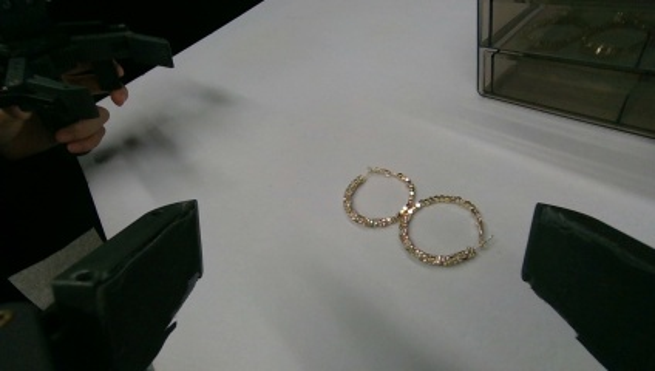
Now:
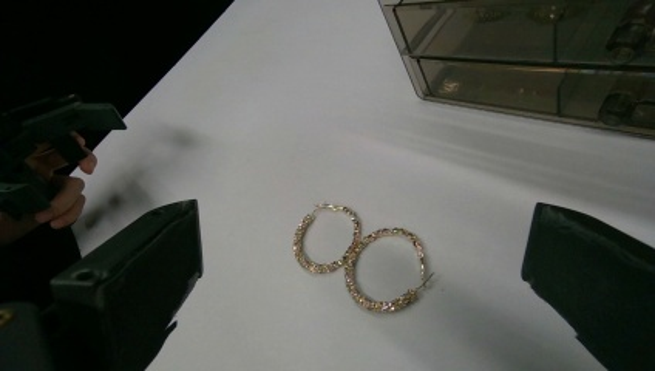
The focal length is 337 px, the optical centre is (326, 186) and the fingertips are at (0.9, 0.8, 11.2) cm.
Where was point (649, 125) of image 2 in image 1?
out of view
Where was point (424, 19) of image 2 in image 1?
[515, 11]
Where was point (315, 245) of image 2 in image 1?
[367, 202]
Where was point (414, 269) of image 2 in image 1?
[470, 232]
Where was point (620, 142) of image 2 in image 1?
out of view
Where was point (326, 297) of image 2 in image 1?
[377, 248]
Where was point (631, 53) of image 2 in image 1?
out of view
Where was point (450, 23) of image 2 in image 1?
[537, 19]
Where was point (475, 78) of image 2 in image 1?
[543, 79]
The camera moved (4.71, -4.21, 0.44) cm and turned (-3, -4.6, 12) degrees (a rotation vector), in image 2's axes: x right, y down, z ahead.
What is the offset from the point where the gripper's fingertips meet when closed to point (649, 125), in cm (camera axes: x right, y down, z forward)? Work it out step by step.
Match in image 1: out of view, so can't triangulate
Estimated depth: about 13.4 cm
Right of the camera: about 13.0 cm
Down from the camera: about -2.4 cm
From the fingertips = (right, down, depth) - fingertips = (13.0, -2.4, 13.4) - (0.9, 0.8, 11.2) = (12.1, -3.2, 2.2) cm
Would closing now pinch that exact spot? no
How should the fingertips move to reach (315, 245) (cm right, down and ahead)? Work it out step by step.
Match in image 1: (367, 202)
Lens distortion: small
With the camera's turn undone = (367, 202) rotated by (3, 4.6, -12) degrees = (395, 173)
Shift in x = 395 - 315 = 80 px
Pixels from centre = 395 - 326 = 69 px
Depth = (focal length * move right - pixels from centre * move ahead) / shift = (337 * 4.71 - 69 * 0.44) / 80 = (1587.27 - 30.36) / 80 = 1556.91 / 80 = 19.5 cm
Right of the camera = (x - centre x) * depth / focal length = (315 - 326) * 19.5 / 337 = -0.6 cm
Down from the camera = (y - centre y) * depth / focal length = (245 - 186) * 19.5 / 337 = 3.4 cm
From the fingertips = (right, down, depth) - fingertips = (-0.6, 3.4, 19.5) - (0.9, 0.8, 11.2) = (-1.5, 2.6, 8.3) cm
Would closing now pinch that exact spot? no
